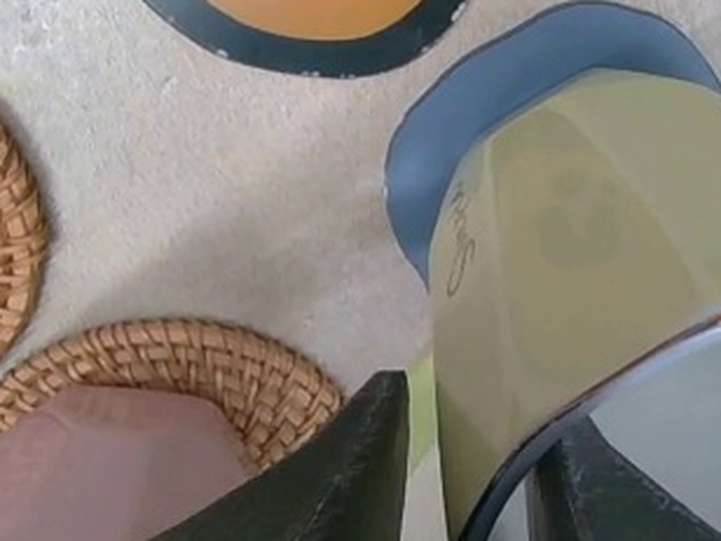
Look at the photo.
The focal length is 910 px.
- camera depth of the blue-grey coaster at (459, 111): 7.8 in
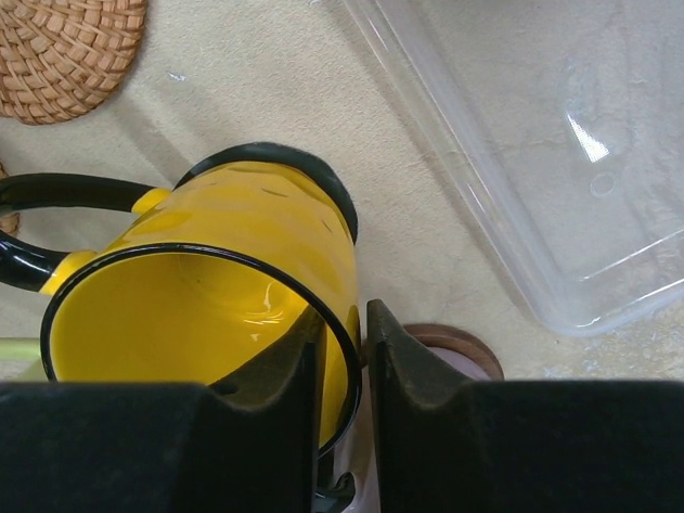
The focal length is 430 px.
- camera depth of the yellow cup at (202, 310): 7.4 in
